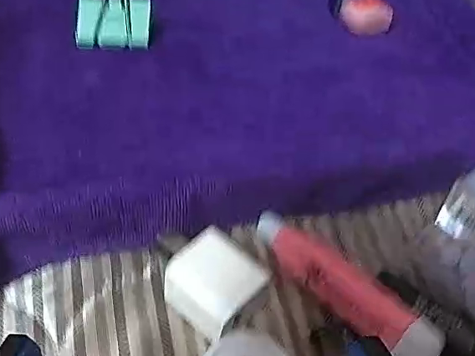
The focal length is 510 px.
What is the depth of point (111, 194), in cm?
17.7
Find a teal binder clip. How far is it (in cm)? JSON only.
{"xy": [106, 20], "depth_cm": 27.2}
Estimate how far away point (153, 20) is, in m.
0.29
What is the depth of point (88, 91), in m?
0.25
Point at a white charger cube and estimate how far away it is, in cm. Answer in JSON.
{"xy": [212, 280], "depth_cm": 17.2}
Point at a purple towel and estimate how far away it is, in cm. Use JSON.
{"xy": [36, 148], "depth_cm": 23.0}
